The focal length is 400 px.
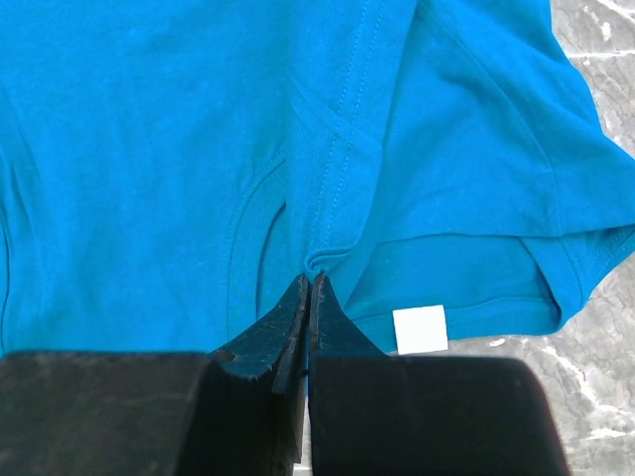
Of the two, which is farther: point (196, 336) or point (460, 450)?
point (196, 336)

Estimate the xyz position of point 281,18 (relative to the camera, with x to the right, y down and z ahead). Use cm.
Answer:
(-1.8, -10.7, 19.1)

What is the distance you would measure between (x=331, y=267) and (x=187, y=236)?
7.5 centimetres

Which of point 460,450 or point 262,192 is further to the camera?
point 262,192

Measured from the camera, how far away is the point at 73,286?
0.652 ft

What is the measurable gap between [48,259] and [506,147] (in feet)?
0.78

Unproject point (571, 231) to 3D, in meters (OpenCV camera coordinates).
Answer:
(0.131, -0.003, 0.200)

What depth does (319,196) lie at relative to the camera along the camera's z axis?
0.20 meters

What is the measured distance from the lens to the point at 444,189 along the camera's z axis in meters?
0.20

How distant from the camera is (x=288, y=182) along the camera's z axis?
199 mm

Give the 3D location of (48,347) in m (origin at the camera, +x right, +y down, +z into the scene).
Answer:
(-0.136, 0.055, 0.201)

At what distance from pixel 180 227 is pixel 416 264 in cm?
12.3

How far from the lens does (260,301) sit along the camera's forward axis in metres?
0.21

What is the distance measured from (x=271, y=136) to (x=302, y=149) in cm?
1.7

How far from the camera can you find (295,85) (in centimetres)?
19.3

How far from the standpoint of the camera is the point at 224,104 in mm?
195

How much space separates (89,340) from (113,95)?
0.405 feet

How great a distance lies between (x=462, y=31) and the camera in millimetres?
188

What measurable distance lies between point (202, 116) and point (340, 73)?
71mm

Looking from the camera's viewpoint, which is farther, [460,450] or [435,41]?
[435,41]

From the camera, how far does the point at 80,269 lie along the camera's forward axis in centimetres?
19.9
